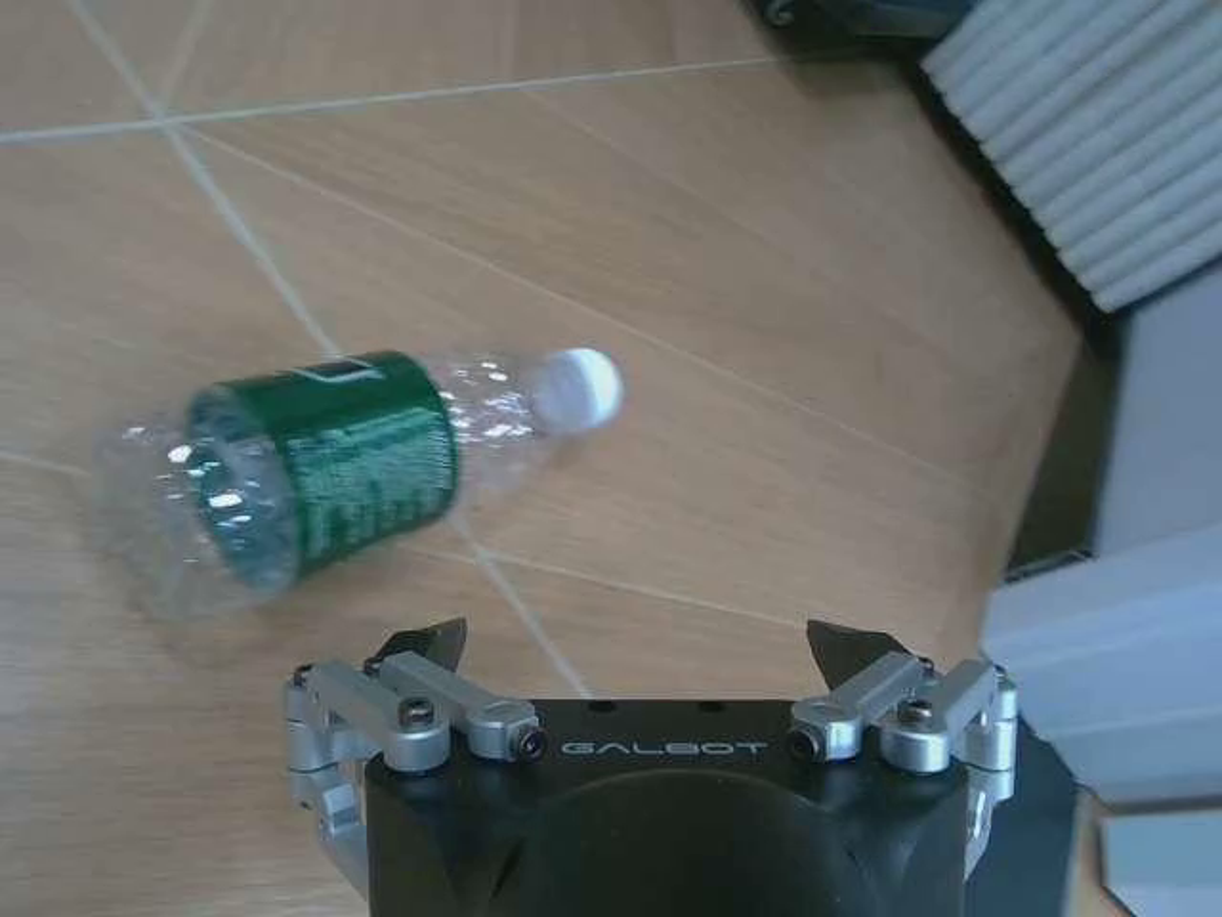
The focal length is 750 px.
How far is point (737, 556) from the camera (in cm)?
36.6
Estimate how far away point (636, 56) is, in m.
0.52
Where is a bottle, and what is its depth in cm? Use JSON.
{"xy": [277, 444], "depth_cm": 18.4}
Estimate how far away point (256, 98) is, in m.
0.31
